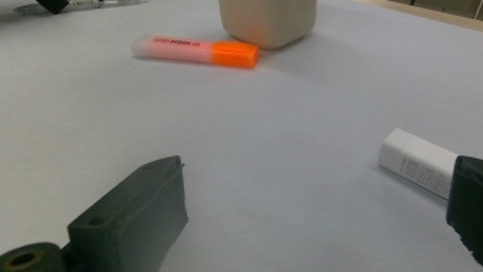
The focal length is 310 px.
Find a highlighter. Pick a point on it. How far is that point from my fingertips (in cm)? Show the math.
Where the fingertips would meet: at (312, 173), depth ~ 11.2 cm
Highlighter: at (236, 53), depth ~ 28.0 cm
Forward = object depth - fingertip depth = 28.0 - 11.2 = 16.8 cm
Right of the fingertips ~ -5.5 cm
Down from the fingertips ~ -9.5 cm
Distance = sqrt(forward**2 + right**2 + down**2) = sqrt(16.8**2 + (-5.5)**2 + (-9.5)**2) = 20.1 cm
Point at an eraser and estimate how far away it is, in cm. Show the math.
Location: (413, 157)
Edge pixels: (410, 180), (429, 143)
Span in pixels = sqrt((429 - 410)**2 + (180 - 143)**2) = 42 px
Physical span ~ 2.4 cm
Distance from the camera = focal length * physical span / span in pixels = 310 * 2.4 / 42 = 17.7 cm
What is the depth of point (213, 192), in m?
0.180
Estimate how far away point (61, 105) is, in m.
0.240
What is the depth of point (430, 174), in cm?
17.3
